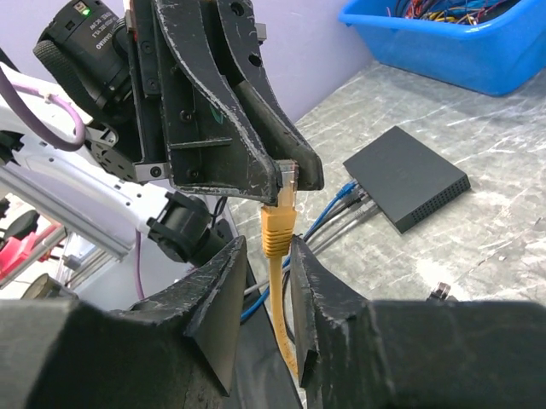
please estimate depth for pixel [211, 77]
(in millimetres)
It's 149 mm away.

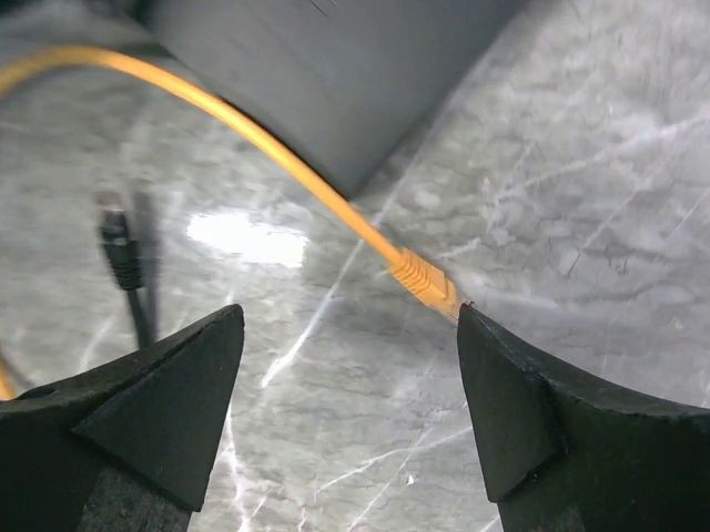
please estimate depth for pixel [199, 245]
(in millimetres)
It's 193 mm away.

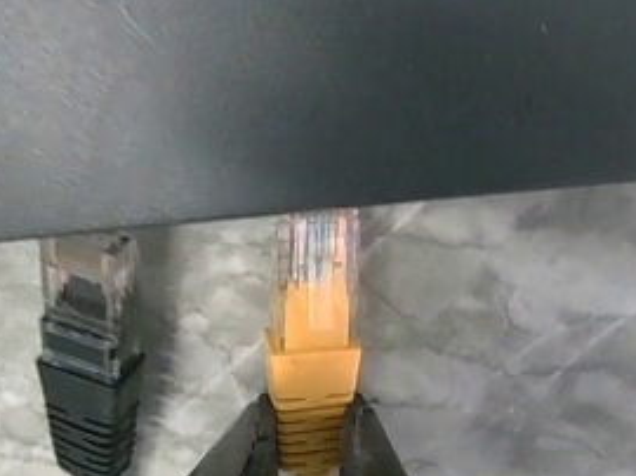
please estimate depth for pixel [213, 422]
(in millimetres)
It's 152 mm away.

